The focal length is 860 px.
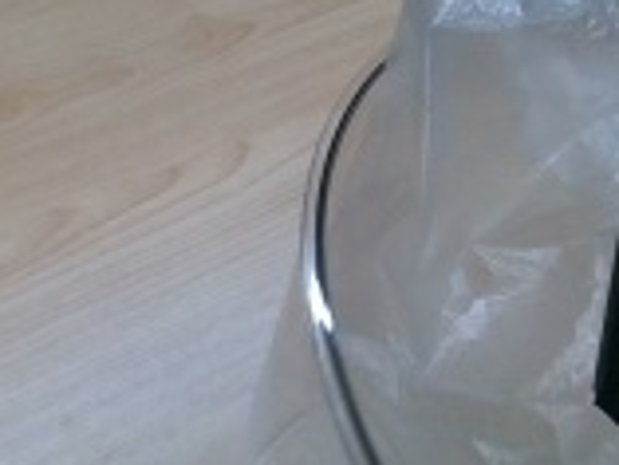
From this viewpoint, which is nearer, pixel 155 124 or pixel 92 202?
pixel 92 202

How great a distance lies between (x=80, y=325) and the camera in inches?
11.19

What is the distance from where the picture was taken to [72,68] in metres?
0.356

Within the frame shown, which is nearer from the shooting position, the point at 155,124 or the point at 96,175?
the point at 96,175

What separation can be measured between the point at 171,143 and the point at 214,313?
0.080 m

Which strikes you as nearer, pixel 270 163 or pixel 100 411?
pixel 100 411

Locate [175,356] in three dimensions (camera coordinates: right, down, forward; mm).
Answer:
(-46, 42, 287)

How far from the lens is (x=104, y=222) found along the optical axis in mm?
312

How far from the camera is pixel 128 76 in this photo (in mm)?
362

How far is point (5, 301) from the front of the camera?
28.2cm

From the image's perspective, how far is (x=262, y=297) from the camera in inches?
12.23

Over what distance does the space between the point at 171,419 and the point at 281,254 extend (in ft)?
0.264

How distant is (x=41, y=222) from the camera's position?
0.999ft

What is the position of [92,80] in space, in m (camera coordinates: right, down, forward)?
(-0.092, -0.064, 0.354)

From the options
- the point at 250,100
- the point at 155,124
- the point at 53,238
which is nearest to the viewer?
the point at 53,238

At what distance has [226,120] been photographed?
0.360 metres

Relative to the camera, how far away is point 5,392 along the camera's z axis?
0.263m

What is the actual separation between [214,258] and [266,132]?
71 mm

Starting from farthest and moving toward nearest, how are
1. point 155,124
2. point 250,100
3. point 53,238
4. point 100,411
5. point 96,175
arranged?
1. point 250,100
2. point 155,124
3. point 96,175
4. point 53,238
5. point 100,411

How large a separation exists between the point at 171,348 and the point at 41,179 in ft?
0.281

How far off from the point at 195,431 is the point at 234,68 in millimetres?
174

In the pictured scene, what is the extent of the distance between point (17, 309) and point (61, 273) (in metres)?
0.021

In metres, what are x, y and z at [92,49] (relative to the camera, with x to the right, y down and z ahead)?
(-0.096, -0.081, 0.366)
